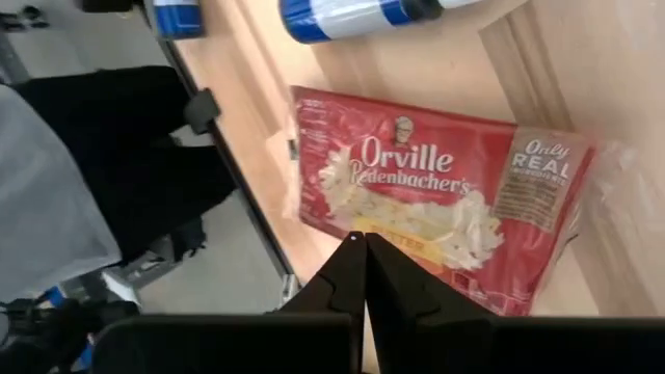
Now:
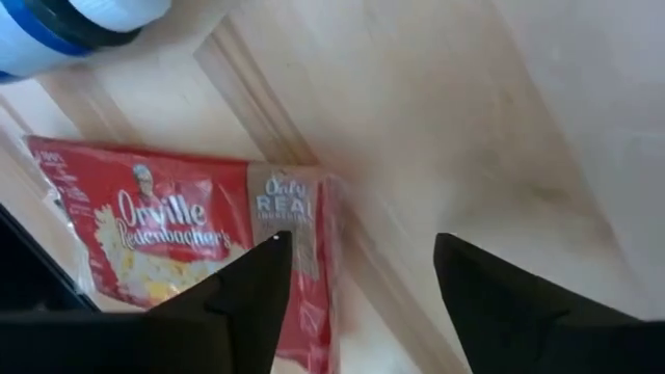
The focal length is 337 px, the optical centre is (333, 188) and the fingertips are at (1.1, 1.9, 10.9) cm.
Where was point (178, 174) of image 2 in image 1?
[440, 128]
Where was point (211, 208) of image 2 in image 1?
[461, 159]
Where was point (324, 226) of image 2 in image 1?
[580, 186]
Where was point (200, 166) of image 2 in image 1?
[466, 124]
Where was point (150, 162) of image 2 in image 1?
[415, 116]
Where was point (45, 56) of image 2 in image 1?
[374, 23]
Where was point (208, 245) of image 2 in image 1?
[440, 190]
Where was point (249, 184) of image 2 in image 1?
[514, 143]
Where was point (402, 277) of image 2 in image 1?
[625, 248]
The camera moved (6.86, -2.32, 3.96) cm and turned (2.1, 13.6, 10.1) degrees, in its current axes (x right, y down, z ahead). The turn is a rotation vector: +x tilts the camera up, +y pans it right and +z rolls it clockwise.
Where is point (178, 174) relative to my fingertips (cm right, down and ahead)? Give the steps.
In image 1: (440, 128)
Lens distortion: small
Without the rotation = (440, 128) rotated by (-2.1, -13.6, -10.1) degrees = (346, 133)
Shift in x = 346 - 178 = 168 px
Pixels from centre = 346 - 333 = 13 px
Depth = (focal length × move right - pixels from centre × move ahead) / shift = (337 × 6.86 - 13 × 3.96) / 168 = (2311.82 - 51.48) / 168 = 2260.34 / 168 = 13.5 cm
Right of the camera = (x - centre x) × depth / focal length = (178 - 333) × 13.5 / 337 = -6.2 cm
Down from the camera = (y - centre y) × depth / focal length = (174 - 188) × 13.5 / 337 = -0.6 cm
From the fingertips = (right, down, depth) - fingertips = (-6.2, -0.6, 13.5) - (1.1, 1.9, 10.9) = (-7.3, -2.5, 2.6) cm
Would the fingertips close on that exact spot? no
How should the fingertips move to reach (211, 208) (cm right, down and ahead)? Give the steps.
In image 1: (461, 159)
Lens distortion: small
Without the rotation = (461, 159) rotated by (-2.1, -13.6, -10.1) degrees = (370, 159)
Shift in x = 370 - 211 = 159 px
Pixels from centre = 370 - 333 = 37 px
Depth = (focal length × move right - pixels from centre × move ahead) / shift = (337 × 6.86 - 37 × 3.96) / 159 = (2311.82 - 146.52) / 159 = 2165.3 / 159 = 13.6 cm
Right of the camera = (x - centre x) × depth / focal length = (211 - 333) × 13.6 / 337 = -4.9 cm
Down from the camera = (y - centre y) × depth / focal length = (208 - 188) × 13.6 / 337 = 0.8 cm
From the fingertips = (right, down, depth) - fingertips = (-4.9, 0.8, 13.6) - (1.1, 1.9, 10.9) = (-6.0, -1.1, 2.7) cm
Would the fingertips close on that exact spot? no
